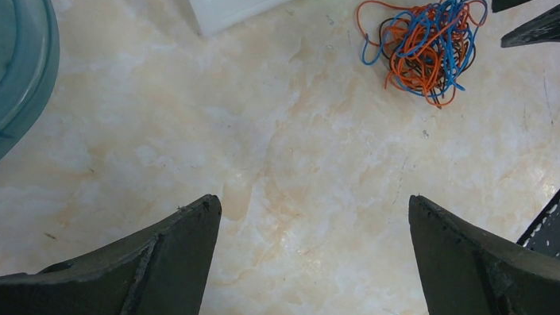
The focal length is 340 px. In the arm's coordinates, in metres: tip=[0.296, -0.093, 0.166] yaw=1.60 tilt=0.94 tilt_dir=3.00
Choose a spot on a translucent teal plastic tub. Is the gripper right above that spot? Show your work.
Translucent teal plastic tub: pixel (23, 93)
Spot straight below the gripper: (274, 191)
Gap right in the image ≈ -0.144 m
Gap up in the image ≈ 0.057 m
Image right, in the arm's axes = (cos(yaw), sin(yaw)) = (cos(1.60), sin(1.60)) = (-0.029, 1.000)
Image up, in the arm's axes = (-sin(yaw), cos(yaw)) = (-1.000, -0.029)
Move = gap right × image right + gap up × image up = -0.144 × (-0.029, 1.000) + 0.057 × (-1.000, -0.029) = (-0.053, -0.146) m
New position = tip + move = (0.296, -0.093) + (-0.053, -0.146) = (0.243, -0.239) m
Length of the move = √((-0.053)² + (-0.146)²) = 0.155 m
Lined up (within 0.02 m)? 0.155 ≥ 0.02, so no
